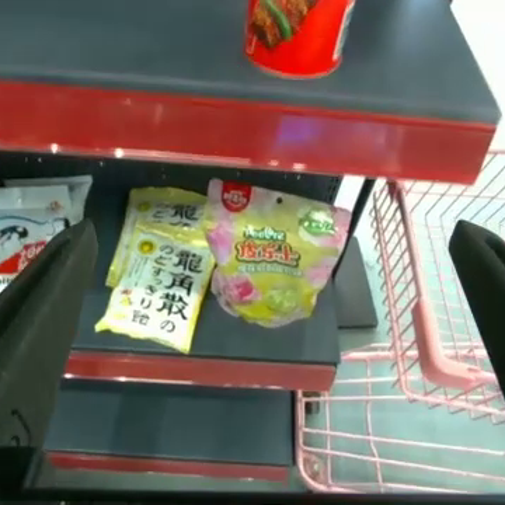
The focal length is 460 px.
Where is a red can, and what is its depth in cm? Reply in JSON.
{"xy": [300, 37], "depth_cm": 26.7}
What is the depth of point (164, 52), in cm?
29.5
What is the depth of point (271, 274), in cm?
58.0
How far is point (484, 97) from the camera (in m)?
0.29
